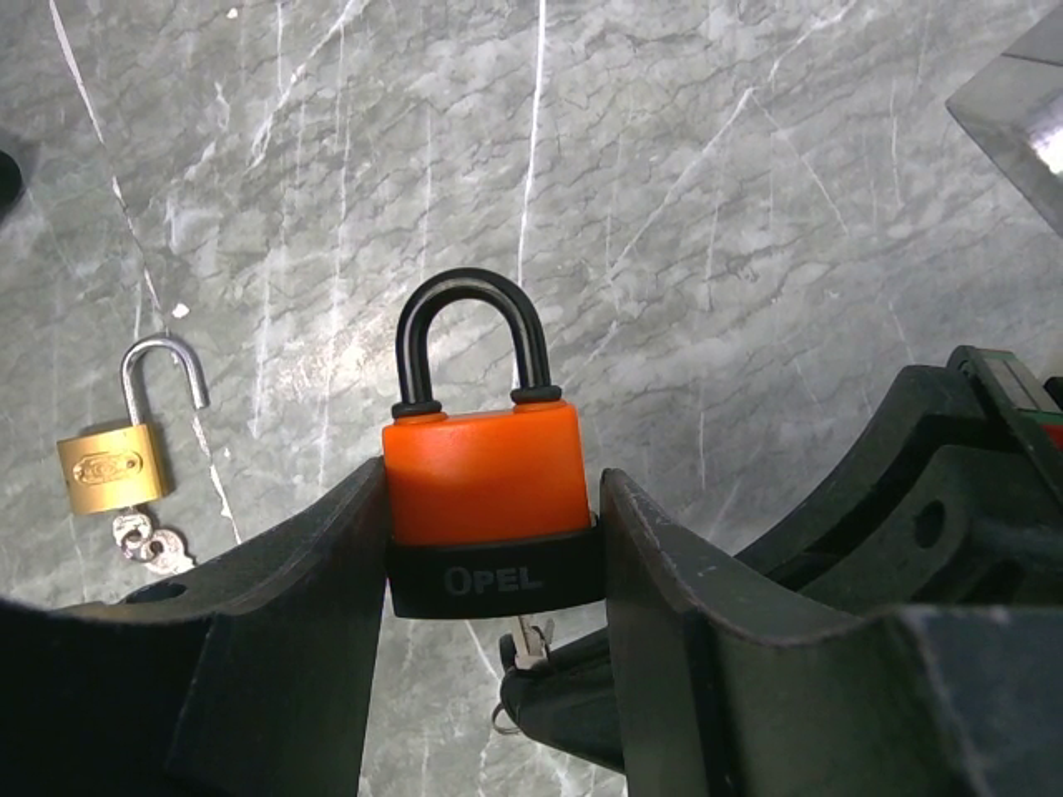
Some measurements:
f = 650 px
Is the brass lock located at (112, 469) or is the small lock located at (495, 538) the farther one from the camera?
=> The brass lock.
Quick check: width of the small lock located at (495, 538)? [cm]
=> 4.0 cm.
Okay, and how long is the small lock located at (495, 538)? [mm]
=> 72 mm.
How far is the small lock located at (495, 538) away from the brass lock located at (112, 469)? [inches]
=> 8.0 in.
